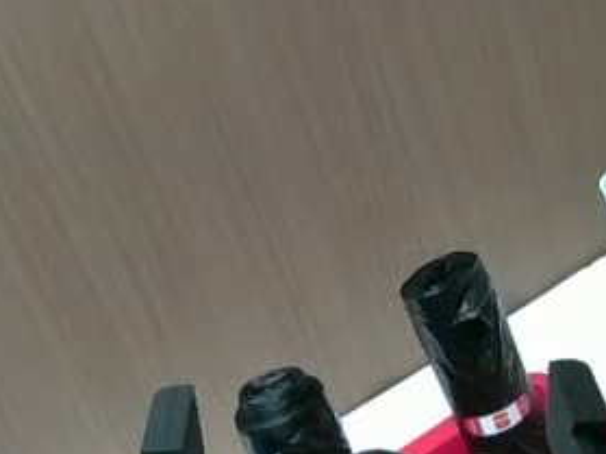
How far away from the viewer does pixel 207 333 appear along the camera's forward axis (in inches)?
22.68

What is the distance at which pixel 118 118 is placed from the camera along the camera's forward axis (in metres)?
0.519

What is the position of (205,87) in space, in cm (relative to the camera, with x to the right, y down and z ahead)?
(-6.1, -8.8, 53.6)

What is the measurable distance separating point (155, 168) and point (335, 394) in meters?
0.213

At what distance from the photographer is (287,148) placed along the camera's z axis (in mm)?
568

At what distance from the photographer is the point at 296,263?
1.939 ft

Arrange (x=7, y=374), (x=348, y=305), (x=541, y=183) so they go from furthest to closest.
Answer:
(x=541, y=183)
(x=348, y=305)
(x=7, y=374)

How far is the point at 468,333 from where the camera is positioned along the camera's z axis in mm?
402

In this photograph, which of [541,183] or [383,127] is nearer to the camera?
[383,127]

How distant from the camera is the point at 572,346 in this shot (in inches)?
23.98

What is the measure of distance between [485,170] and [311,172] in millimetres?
143

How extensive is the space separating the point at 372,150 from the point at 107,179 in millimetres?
182

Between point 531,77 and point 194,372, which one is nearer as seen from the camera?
point 194,372

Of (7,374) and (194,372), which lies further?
(194,372)

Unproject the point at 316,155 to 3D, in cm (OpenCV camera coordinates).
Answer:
(0.9, -4.9, 57.8)

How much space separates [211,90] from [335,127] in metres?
0.091

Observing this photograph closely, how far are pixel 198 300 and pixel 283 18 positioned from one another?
19.1 cm

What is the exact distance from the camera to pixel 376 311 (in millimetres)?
626

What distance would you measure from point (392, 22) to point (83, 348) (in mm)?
292

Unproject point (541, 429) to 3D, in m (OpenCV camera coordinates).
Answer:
(0.117, 0.098, 0.428)

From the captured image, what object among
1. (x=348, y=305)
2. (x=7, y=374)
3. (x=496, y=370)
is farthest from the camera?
(x=348, y=305)

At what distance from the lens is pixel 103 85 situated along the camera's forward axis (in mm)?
511

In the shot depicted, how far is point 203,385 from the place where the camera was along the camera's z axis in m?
0.584
